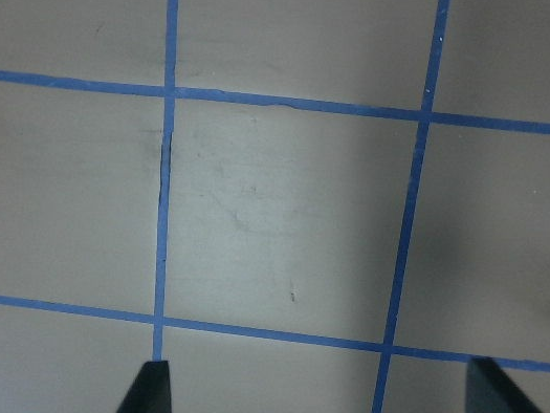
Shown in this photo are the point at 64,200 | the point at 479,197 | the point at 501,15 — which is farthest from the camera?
the point at 64,200

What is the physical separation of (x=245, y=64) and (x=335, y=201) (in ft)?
0.511

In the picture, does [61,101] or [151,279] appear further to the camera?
[151,279]

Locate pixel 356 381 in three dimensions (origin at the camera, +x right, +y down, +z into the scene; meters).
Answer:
(0.086, 0.184, 0.516)

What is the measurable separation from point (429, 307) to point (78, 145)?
0.385 m

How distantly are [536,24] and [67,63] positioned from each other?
1.411 feet

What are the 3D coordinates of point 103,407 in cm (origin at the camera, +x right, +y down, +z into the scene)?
(-19.2, 22.4, 54.9)

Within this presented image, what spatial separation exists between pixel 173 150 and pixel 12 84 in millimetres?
169

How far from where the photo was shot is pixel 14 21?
45.4 centimetres

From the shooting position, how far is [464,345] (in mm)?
497

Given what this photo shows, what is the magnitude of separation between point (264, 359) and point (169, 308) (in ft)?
0.374

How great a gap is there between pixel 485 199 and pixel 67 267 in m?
0.426

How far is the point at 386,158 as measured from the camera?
0.457 metres

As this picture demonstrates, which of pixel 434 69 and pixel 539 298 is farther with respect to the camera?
pixel 539 298

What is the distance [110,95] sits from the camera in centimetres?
46.3

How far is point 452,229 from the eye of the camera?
46.9 cm

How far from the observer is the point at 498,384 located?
0.128 m

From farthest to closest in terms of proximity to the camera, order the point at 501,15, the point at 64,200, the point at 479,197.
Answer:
the point at 64,200 → the point at 479,197 → the point at 501,15

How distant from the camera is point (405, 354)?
505 millimetres

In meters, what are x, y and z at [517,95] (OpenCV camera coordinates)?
(0.219, -0.100, 0.434)

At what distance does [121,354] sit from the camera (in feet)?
1.742

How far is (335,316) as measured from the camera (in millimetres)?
500
